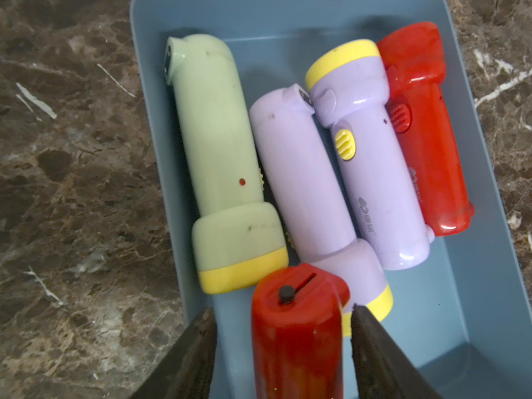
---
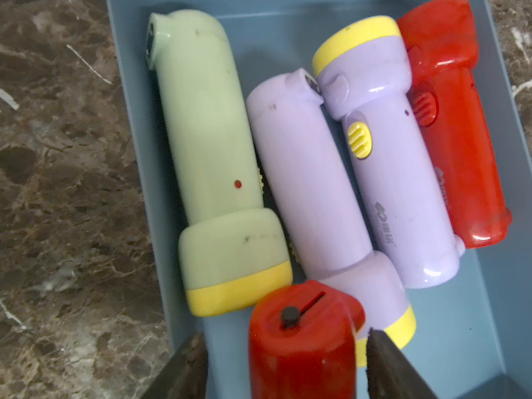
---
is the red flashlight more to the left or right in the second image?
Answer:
right
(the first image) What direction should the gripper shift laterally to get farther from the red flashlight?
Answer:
left
